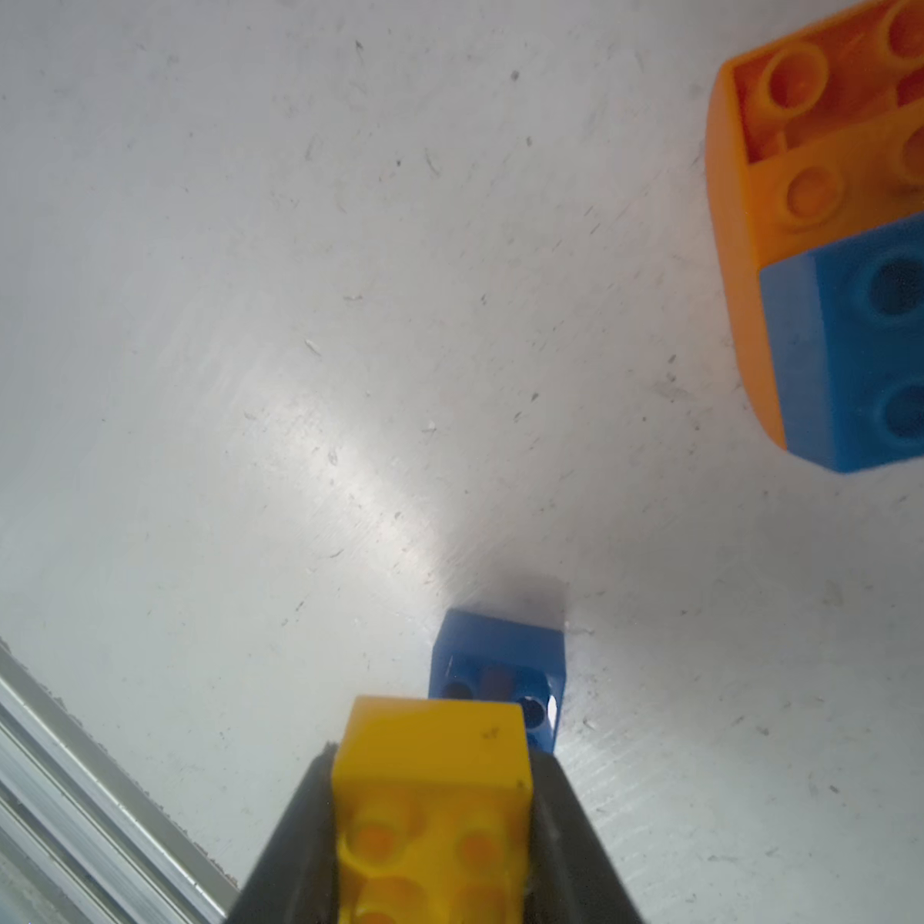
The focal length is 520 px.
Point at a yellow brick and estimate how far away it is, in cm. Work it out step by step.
Pixel: (437, 877)
Edges: (335, 810), (530, 810)
Size in the image = 530 - 335 = 195 px
Real size: about 2.8 cm
Distance from the camera = focal length * real size / size in the image = 520 * 2.8 / 195 = 7.5 cm
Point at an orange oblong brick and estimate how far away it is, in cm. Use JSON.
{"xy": [838, 148], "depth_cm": 8.1}
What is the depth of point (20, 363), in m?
0.153
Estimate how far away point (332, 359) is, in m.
0.130
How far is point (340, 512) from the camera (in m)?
0.138
